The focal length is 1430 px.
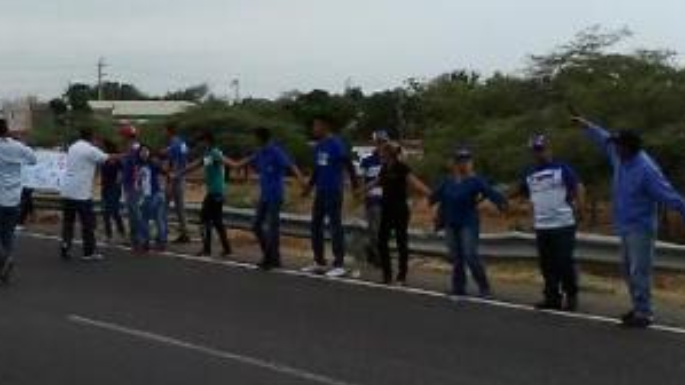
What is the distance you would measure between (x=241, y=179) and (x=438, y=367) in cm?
3283

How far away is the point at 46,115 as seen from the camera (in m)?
62.7

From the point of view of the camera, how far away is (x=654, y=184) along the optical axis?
13.0 meters

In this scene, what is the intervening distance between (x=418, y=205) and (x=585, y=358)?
18.0 meters

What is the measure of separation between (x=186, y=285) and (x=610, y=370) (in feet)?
20.9

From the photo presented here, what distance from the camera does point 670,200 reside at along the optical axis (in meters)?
12.9

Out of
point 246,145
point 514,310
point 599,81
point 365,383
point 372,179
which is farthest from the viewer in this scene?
point 246,145

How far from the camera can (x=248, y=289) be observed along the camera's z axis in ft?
50.2

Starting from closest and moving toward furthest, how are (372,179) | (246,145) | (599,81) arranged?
(372,179) → (599,81) → (246,145)

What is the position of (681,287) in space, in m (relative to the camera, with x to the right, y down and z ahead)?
(4.03, 1.13, 17.61)

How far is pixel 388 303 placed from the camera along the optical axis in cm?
1432

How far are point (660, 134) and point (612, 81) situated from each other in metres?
3.47

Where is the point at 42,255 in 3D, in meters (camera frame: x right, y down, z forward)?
(-4.12, 0.87, 19.41)

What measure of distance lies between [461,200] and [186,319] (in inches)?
147

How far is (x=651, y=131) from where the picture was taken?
24.4m

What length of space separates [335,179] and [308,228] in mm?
3248

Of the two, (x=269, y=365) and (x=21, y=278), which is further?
(x=21, y=278)

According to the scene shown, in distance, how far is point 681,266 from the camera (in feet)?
50.0

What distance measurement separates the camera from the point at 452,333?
1215 cm

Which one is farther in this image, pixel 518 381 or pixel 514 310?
pixel 514 310

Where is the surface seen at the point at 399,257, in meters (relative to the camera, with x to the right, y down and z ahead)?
(0.65, 0.75, 16.53)

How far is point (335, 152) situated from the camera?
17051 millimetres

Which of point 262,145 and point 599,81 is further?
point 599,81
